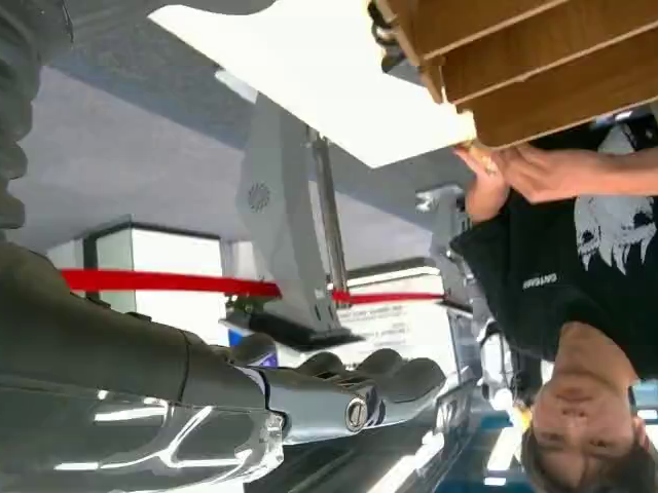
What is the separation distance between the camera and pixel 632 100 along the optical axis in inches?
7.88

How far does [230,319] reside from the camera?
1.338 meters

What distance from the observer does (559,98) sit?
22.3cm

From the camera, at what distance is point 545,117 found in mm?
228

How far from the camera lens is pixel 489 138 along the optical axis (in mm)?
248

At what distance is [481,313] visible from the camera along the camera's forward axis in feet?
6.538

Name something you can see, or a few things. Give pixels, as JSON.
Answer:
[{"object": "rack", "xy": [547, 61]}]
